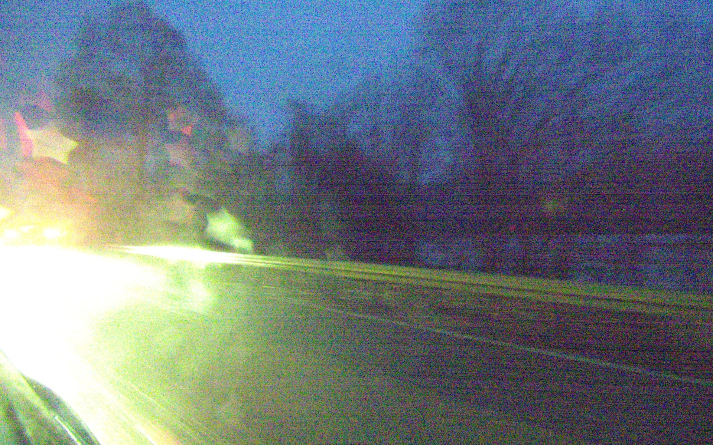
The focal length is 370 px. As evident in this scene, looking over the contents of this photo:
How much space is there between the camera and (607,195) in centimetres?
2340

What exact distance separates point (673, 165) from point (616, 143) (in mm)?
4093

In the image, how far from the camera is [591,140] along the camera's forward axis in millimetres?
24381

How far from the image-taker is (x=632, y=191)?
22818 millimetres

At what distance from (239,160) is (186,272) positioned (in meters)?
58.9

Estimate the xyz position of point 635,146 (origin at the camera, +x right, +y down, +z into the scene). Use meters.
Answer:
(15.67, -4.01, 20.43)

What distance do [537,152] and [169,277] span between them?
25287 mm

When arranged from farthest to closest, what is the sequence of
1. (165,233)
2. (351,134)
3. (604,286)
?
1. (165,233)
2. (604,286)
3. (351,134)

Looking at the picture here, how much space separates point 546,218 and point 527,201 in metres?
9.79

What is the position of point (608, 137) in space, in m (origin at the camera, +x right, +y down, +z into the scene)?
(16.80, -5.33, 24.17)

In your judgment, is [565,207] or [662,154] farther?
[565,207]

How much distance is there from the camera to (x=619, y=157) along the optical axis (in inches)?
945

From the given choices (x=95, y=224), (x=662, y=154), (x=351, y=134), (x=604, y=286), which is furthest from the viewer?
(x=95, y=224)

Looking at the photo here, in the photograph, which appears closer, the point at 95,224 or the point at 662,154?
the point at 662,154

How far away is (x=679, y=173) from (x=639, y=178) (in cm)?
181

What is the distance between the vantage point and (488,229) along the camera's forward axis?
27.6 meters

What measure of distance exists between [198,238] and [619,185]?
68.2 meters

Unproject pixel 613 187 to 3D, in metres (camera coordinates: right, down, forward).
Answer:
(16.00, -2.00, 22.59)

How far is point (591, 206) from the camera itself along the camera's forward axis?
78.8ft

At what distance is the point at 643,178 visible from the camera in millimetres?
22435

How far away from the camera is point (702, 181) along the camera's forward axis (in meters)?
21.9

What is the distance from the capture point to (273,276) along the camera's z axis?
10373 mm

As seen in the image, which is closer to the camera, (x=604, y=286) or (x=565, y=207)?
(x=604, y=286)
